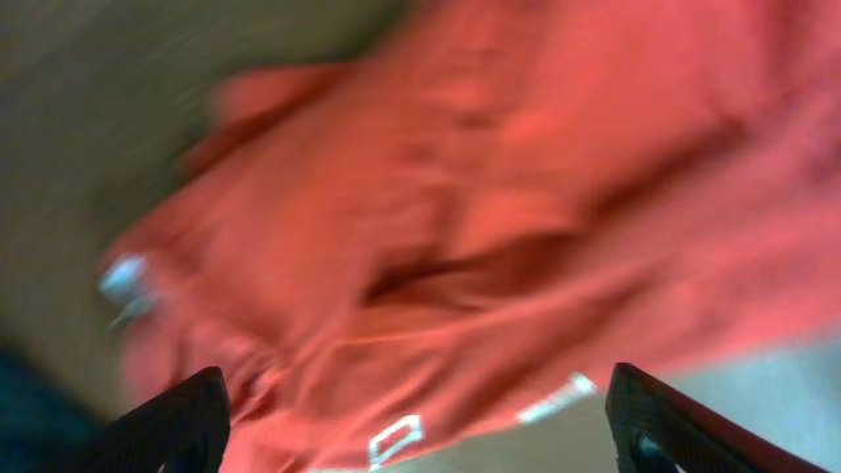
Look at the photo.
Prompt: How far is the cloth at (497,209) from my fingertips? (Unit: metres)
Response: 0.154

